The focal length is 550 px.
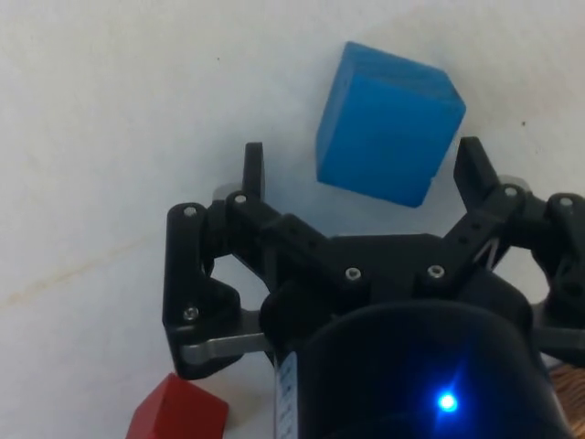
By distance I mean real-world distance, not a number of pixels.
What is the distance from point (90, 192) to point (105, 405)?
0.577 feet

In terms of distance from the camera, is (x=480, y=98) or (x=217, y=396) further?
(x=217, y=396)

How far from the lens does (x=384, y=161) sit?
0.752 ft

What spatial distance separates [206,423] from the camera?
368mm

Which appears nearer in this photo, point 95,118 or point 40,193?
point 95,118

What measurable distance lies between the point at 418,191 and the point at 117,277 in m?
0.191

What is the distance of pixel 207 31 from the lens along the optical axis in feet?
0.832

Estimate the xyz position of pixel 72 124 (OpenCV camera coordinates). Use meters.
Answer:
(-0.111, -0.053, 0.281)

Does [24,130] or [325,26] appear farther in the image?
[24,130]

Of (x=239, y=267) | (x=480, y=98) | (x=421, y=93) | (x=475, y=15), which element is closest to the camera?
(x=421, y=93)

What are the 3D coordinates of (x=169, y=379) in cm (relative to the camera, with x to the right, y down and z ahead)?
(-8.4, 10.0, 37.5)

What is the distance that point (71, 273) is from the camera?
13.16 inches

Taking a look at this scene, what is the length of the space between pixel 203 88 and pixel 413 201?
11.4 cm

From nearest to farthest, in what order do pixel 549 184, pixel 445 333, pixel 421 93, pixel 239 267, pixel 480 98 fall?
pixel 445 333 < pixel 421 93 < pixel 480 98 < pixel 549 184 < pixel 239 267

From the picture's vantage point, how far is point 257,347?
6.03 inches

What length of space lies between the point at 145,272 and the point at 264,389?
4.75 inches

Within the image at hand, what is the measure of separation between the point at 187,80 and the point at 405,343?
0.195m

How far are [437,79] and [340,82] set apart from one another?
0.041m

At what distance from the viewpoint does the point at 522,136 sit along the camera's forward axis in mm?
275

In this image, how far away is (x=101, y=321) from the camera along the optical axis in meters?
0.355

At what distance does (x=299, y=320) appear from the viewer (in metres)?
0.139

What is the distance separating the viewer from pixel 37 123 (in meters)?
0.282

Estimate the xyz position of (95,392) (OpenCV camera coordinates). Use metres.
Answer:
(-0.139, 0.114, 0.392)
